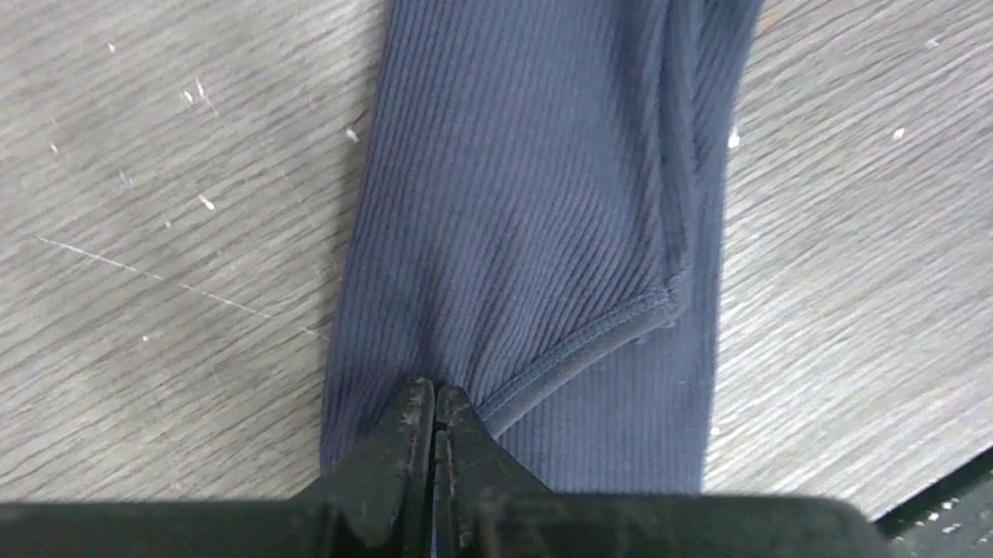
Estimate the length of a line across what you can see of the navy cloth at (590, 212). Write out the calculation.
Physical size ≈ 8.9 cm
Opposite edges: (364, 180), (721, 232)
Apparent size = √((721 - 364)² + (232 - 180)²) = 361 px
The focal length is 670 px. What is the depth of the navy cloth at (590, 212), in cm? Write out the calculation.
Distance from the camera = focal length × physical size / apparent size = 670 × 8.9 / 361 = 16.5 cm
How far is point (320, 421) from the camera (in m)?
0.159
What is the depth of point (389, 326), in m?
0.154
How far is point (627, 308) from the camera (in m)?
0.162
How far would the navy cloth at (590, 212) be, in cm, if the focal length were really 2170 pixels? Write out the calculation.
Distance from the camera = focal length × physical size / apparent size = 2170 × 8.9 / 361 = 53.5 cm
